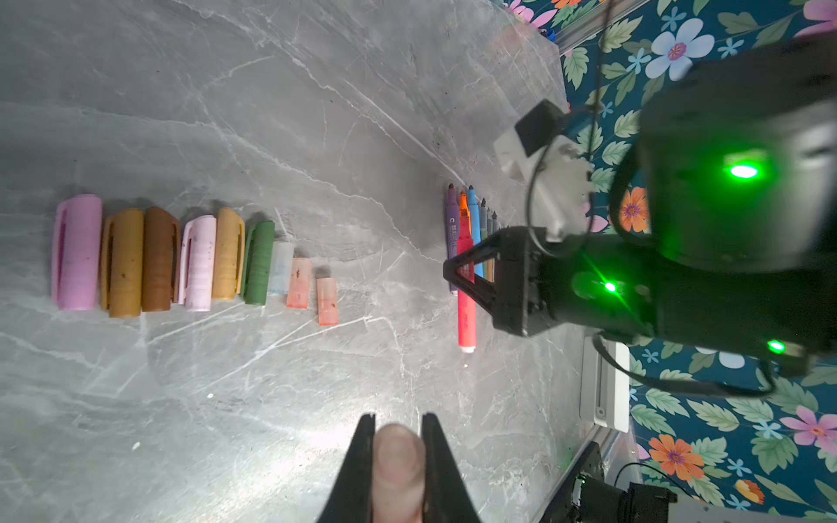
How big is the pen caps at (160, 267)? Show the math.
True size ≈ 5.7 cm
Endpoints: (159, 310), (162, 209)
Size in the image = √((162 - 159)² + (310 - 209)²) = 101 px
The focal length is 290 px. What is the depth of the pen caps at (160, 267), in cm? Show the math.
Depth = focal length × true size / size in the image = 290 × 5.7 / 101 = 16.4 cm
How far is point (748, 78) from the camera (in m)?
0.10
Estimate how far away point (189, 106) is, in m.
0.20
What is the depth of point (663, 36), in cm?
53.9
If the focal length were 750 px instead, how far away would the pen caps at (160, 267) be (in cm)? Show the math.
Depth = focal length × true size / size in the image = 750 × 5.7 / 101 = 42.3 cm
